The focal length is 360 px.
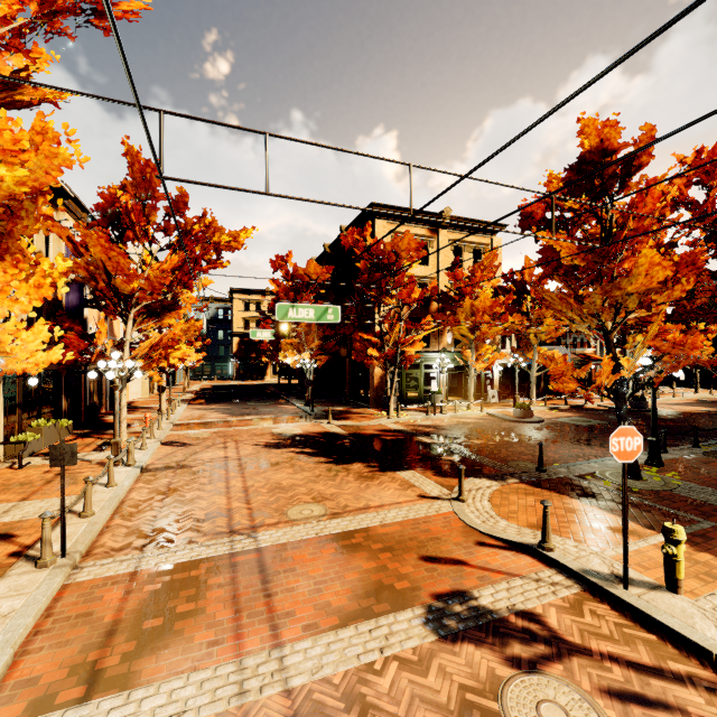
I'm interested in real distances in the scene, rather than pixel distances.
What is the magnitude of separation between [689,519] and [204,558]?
32.5 feet

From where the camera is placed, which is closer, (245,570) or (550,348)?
(245,570)

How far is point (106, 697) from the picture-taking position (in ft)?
12.5

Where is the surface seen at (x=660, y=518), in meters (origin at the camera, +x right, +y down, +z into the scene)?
(6.47, 3.42, 7.69)

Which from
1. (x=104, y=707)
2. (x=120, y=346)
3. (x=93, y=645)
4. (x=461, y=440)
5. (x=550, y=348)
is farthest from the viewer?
(x=550, y=348)

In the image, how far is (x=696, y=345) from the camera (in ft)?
28.3

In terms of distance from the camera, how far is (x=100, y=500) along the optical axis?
880cm

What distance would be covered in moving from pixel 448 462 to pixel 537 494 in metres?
3.44

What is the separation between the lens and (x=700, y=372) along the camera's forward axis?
50312 millimetres

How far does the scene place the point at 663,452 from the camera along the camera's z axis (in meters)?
12.7

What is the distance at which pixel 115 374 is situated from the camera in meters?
11.6

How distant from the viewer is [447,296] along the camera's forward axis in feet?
82.2

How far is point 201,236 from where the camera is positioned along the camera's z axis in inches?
616

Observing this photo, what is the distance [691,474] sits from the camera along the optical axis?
416 inches

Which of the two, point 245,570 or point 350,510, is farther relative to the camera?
point 350,510

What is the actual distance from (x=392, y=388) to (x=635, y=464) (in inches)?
502

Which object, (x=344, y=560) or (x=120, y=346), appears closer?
(x=344, y=560)

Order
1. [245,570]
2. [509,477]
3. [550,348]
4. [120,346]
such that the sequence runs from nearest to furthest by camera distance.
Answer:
[245,570], [509,477], [120,346], [550,348]

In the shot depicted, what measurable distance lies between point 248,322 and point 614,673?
59.9 m

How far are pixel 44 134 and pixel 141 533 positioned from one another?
279 inches

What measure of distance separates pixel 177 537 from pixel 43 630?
8.32ft

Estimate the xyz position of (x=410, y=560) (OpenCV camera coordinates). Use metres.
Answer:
(0.92, 3.57, 6.33)

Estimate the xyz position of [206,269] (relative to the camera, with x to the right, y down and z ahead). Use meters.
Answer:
(-7.09, -4.16, 16.75)
